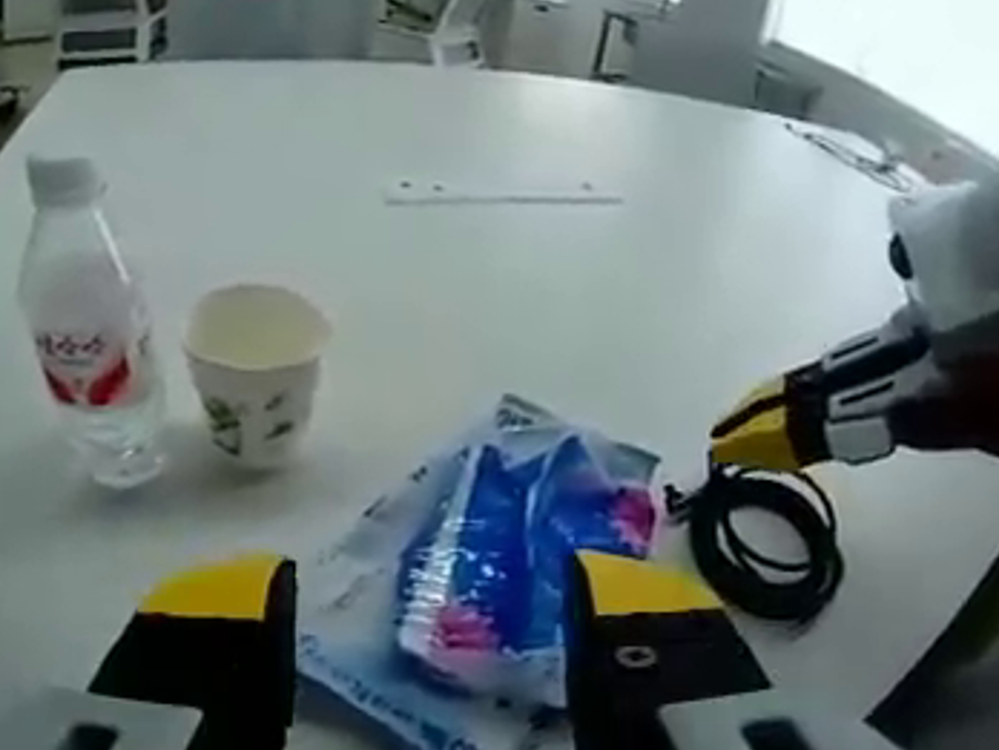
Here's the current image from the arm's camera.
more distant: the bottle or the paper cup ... the paper cup
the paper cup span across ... 0.061 m
